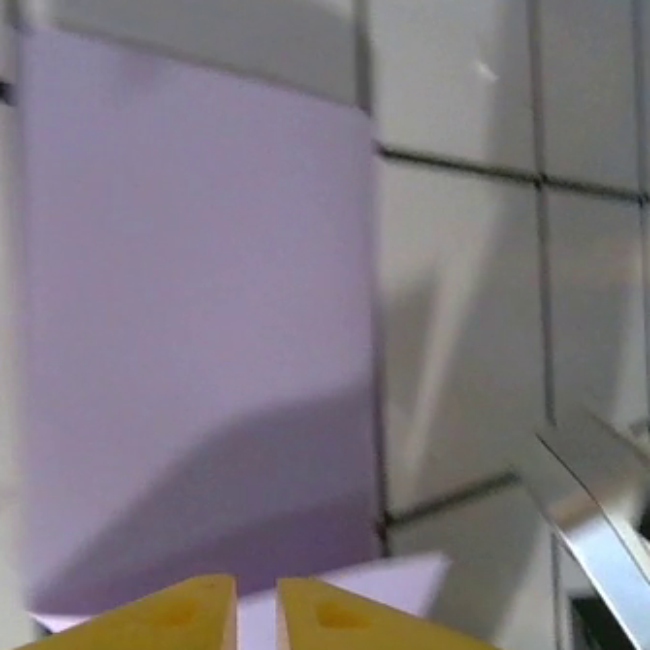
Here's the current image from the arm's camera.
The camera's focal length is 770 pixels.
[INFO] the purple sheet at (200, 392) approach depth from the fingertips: 2.8 inches
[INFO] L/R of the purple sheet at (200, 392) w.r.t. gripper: left
